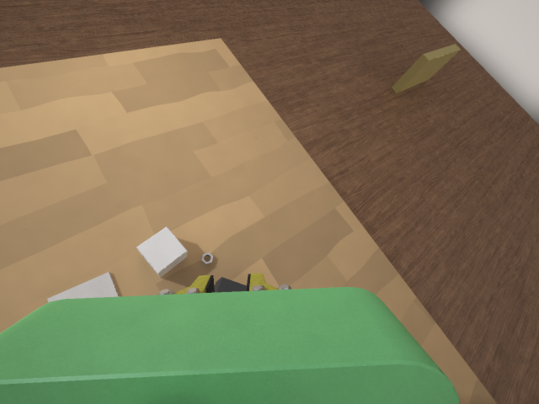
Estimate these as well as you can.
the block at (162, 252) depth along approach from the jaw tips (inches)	6.6
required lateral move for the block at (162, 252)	left
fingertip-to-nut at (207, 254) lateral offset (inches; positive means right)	-2.6
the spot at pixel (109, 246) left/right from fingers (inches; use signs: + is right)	-7.9
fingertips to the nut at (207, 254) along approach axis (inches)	8.6
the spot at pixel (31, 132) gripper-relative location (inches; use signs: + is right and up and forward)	[-13.3, +4.9, +10.0]
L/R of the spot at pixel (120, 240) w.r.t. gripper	left
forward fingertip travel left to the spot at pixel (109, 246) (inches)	7.6
